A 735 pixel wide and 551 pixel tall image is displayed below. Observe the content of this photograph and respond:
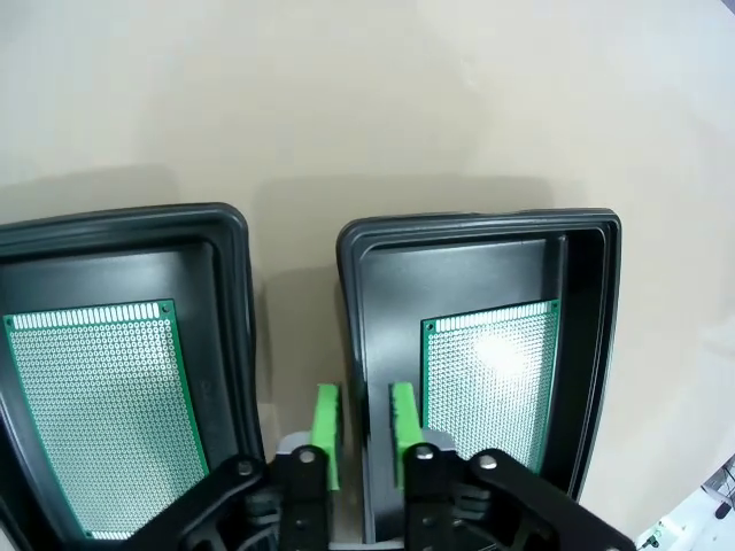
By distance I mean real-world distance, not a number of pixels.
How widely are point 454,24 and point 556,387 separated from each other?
7.24 inches

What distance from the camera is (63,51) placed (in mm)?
111

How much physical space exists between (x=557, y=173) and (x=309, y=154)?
0.411 feet

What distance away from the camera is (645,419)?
268 millimetres

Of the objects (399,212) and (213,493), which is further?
(399,212)

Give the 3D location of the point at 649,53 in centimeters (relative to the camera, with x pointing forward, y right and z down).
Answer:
(20.4, 19.1, -15.5)

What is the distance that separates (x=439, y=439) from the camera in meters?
0.116

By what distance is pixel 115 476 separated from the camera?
0.145 m

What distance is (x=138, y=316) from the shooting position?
0.451 feet

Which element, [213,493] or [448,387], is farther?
[448,387]

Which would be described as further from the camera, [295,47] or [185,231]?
[295,47]

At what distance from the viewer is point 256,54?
0.138 metres

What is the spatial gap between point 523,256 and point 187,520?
162mm

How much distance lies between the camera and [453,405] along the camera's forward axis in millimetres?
179

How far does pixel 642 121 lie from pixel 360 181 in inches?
7.64

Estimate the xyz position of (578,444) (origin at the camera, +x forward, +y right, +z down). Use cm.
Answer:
(18.4, 10.9, 8.4)

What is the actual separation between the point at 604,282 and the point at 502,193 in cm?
6.3

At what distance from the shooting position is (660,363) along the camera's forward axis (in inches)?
10.21

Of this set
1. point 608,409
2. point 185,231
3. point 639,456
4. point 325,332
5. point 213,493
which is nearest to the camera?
point 213,493

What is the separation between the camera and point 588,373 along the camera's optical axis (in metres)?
0.177

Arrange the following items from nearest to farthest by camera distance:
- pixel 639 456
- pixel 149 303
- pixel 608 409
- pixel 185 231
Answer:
1. pixel 185 231
2. pixel 149 303
3. pixel 608 409
4. pixel 639 456

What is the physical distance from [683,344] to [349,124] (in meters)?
0.312

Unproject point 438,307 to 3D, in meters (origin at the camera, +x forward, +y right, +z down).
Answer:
(0.167, 0.029, 0.010)
